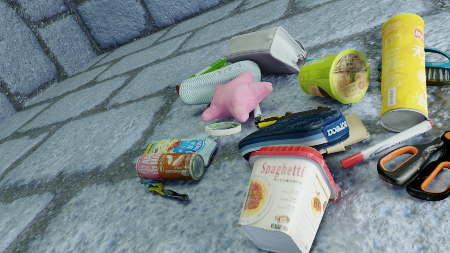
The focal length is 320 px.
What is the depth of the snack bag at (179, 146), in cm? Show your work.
Opposite edges: (150, 143), (212, 156)
Physical size across the view ≈ 15.1 cm
Apparent size = √((212 − 150)² + (156 − 143)²) = 63 px
Depth = focal length × physical size / apparent size = 320 × 15.1 / 63 = 76.7 cm
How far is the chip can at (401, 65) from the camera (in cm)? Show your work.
Opposite edges: (404, 13), (404, 130)
Physical size across the view ≈ 20.5 cm
Apparent size = 130 − 13 = 117 px
Depth = focal length × physical size / apparent size = 320 × 20.5 / 117 = 56.1 cm
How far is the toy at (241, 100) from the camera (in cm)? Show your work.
Opposite edges: (249, 71), (206, 121)
Physical size across the view ≈ 16.8 cm
Apparent size = √((249 − 206)² + (121 − 71)²) = 66 px
Depth = focal length × physical size / apparent size = 320 × 16.8 / 66 = 81.5 cm
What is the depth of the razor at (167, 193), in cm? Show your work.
Opposite edges: (141, 181), (188, 198)
Physical size across the view ≈ 10.4 cm
Apparent size = √((188 − 141)² + (198 − 181)²) = 50 px
Depth = focal length × physical size / apparent size = 320 × 10.4 / 50 = 66.6 cm
